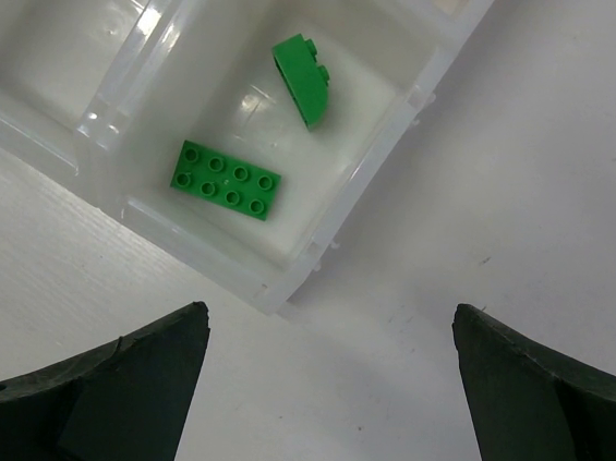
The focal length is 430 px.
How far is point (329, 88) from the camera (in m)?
0.28
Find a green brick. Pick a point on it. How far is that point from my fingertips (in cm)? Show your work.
Where the fingertips would meet: at (329, 312), depth ≈ 14.9 cm
Green brick: at (222, 180), depth ≈ 27.1 cm
Forward = object depth − fingertip depth = 27.1 − 14.9 = 12.2 cm
Right of the fingertips ≈ -7.1 cm
Down from the fingertips ≈ -6.8 cm
Distance = √(forward² + right² + down²) = √(12.2² + (-7.1)² + (-6.8)²) = 15.7 cm
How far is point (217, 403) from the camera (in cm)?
30.6
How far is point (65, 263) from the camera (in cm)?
28.5
